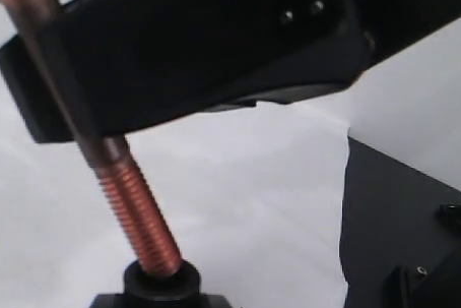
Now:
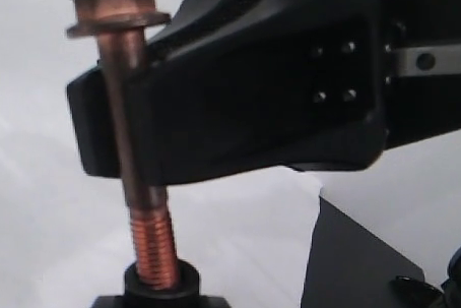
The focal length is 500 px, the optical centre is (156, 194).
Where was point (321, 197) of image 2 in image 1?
[350, 138]
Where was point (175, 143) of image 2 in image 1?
moved
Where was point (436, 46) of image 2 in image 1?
moved
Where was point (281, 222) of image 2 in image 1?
[309, 172]
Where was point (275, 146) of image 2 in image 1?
moved
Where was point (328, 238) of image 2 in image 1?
[361, 181]
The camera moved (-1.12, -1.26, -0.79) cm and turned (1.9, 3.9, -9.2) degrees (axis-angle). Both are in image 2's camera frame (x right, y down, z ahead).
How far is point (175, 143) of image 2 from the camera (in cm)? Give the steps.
In image 1: it moved, so can't triangulate
Depth ≈ 10.3 cm
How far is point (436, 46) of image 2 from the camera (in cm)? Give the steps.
In image 1: it moved, so can't triangulate
Depth ≈ 11.9 cm
